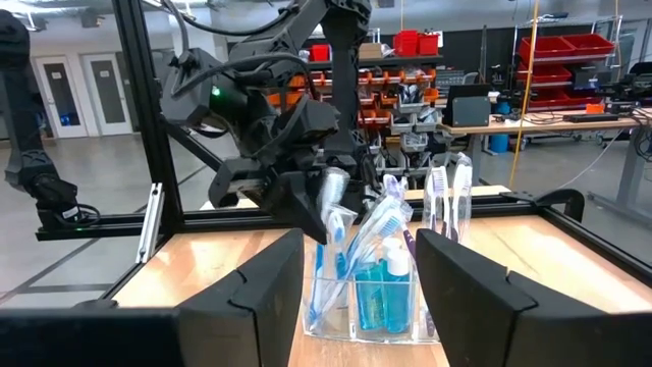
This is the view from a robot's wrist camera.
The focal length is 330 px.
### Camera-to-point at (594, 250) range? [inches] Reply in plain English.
19.7 inches, roughly.

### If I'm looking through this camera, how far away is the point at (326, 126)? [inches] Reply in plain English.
The camera is 13.3 inches from the point at (326, 126).

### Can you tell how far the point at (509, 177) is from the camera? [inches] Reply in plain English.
Approximately 128.8 inches.

